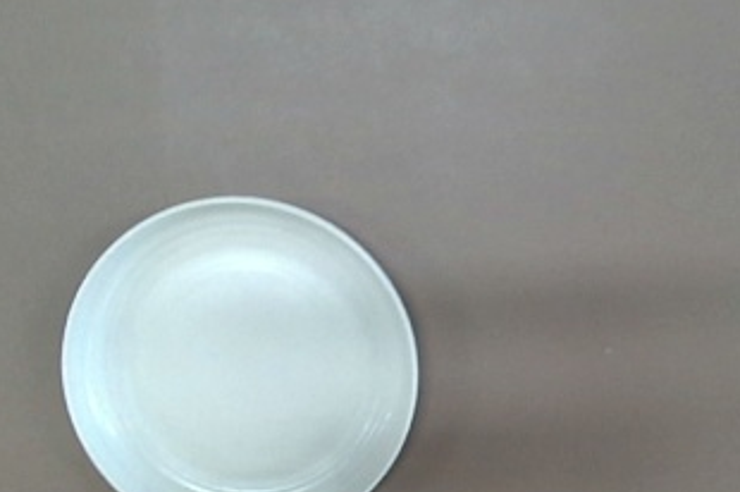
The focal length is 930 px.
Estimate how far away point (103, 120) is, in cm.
51.3
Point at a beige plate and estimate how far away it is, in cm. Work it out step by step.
Pixel: (237, 371)
Opposite edges: (119, 490), (362, 247)
Span in the image = sqrt((362 - 119)^2 + (490 - 247)^2) = 344 px
Real span: about 20.0 cm
Distance from the camera = focal length * real span / span in the image = 930 * 20.0 / 344 = 54.1 cm
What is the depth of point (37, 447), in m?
0.55
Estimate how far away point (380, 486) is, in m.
0.55
